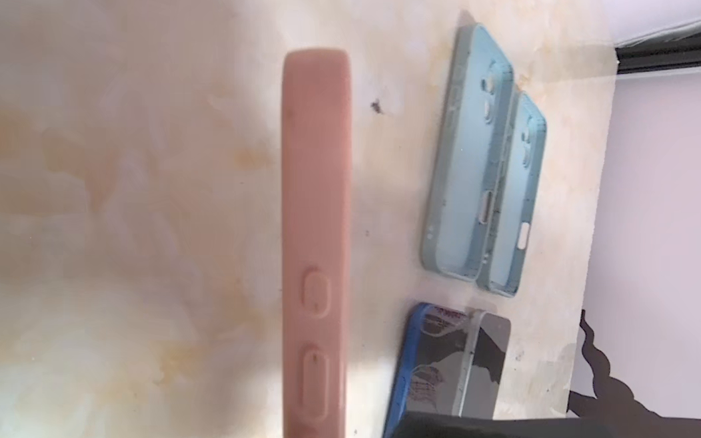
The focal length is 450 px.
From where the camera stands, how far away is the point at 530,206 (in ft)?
1.367

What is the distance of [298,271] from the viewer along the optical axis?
0.225 ft

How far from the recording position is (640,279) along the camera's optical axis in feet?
2.356

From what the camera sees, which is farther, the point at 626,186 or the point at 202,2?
the point at 626,186

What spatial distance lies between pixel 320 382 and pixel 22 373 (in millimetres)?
89

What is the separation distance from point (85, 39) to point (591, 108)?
2.083 ft

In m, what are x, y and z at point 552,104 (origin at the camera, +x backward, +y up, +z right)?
(-0.472, 0.105, 0.196)

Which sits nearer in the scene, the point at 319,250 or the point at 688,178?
the point at 319,250

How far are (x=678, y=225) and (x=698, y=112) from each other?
161 millimetres

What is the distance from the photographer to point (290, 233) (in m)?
0.068

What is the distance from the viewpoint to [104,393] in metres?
0.125

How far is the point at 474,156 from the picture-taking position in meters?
0.325

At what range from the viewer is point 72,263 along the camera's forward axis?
11.5 cm

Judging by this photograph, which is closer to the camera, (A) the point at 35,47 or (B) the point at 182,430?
(A) the point at 35,47

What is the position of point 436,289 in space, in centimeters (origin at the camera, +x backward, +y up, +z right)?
(-30.3, -4.4, 5.5)

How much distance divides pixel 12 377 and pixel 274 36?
134mm

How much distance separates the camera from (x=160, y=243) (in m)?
0.137

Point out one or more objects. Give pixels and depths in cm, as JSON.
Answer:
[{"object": "pink phone case", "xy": [316, 265], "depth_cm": 6.9}]
